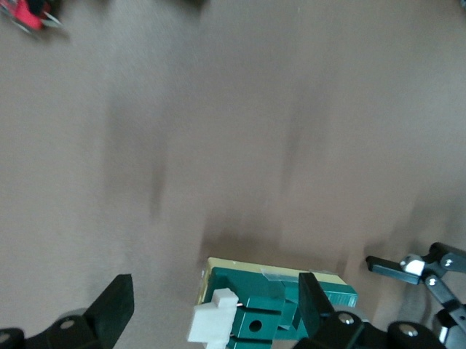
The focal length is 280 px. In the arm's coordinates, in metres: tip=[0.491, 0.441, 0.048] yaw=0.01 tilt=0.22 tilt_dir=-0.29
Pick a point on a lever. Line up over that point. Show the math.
Lever: pixel (215, 319)
Spot straight below the gripper: (205, 243)
Offset right in the picture ≈ 0.000 m
Offset up in the picture ≈ -0.032 m
Picture right, in the arm's axes = (cos(yaw), sin(yaw)) = (cos(0.01), sin(0.01)) = (1.000, 0.010)
Picture up, in the arm's axes = (-sin(yaw), cos(yaw)) = (-0.010, 1.000)
Move = offset right * picture right + offset up * picture up = 0.000 * (1.000, 0.010) + (-0.032) * (-0.010, 1.000) = (0.000, -0.032) m
Target = tip + move = (0.491, 0.441) + (0.000, -0.032) = (0.491, 0.409) m
Distance to move = sqrt(0.000^2 + (-0.032)^2) = 0.032 m
Lined up already (within 0.02 m)? 0.032 >= 0.02, so no
